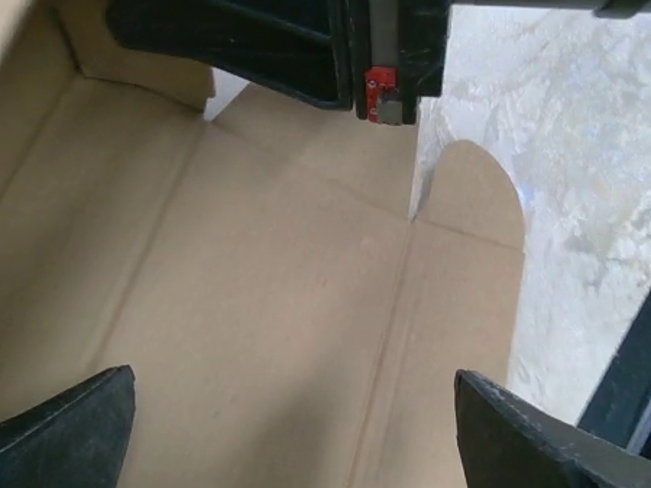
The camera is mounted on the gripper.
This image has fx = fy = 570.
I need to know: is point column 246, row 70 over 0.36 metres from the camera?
no
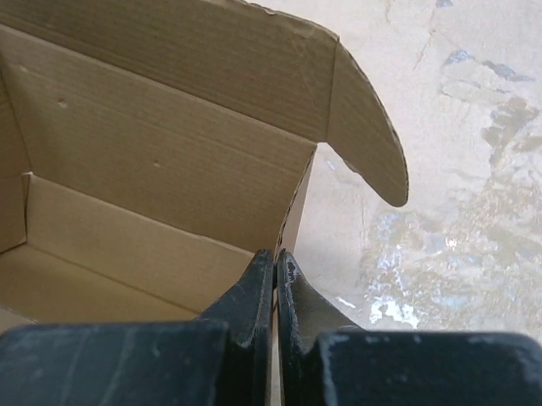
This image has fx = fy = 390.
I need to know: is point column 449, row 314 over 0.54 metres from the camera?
no
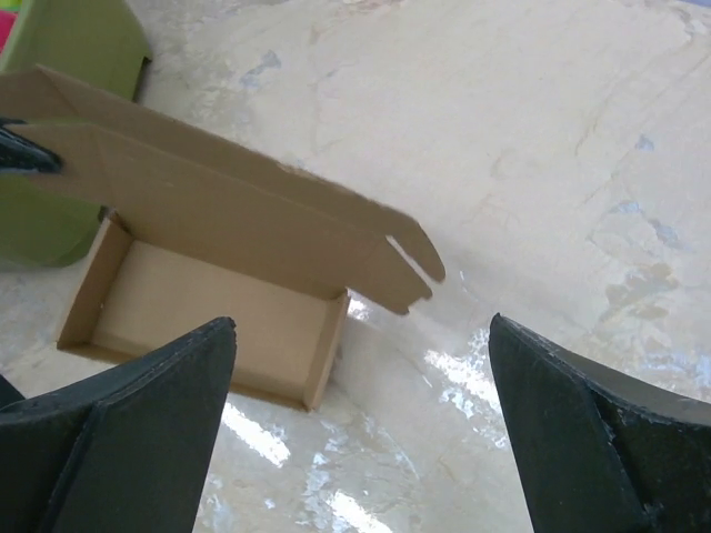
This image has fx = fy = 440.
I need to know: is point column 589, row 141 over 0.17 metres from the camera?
yes
